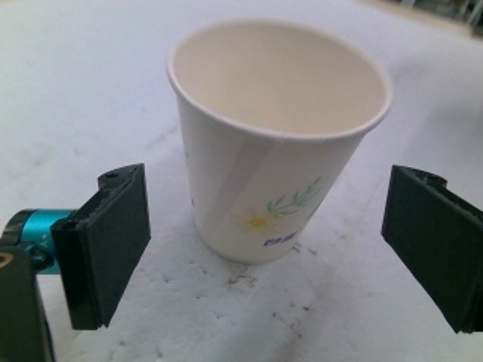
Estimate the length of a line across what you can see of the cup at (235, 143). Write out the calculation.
Actual size ≈ 8.1 cm
Edge pixels: (193, 204), (315, 31)
Size in the image = √((315 − 193)² + (204 − 31)²) = 212 px
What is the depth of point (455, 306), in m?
0.071
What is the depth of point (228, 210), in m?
0.116
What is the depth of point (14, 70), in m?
0.228
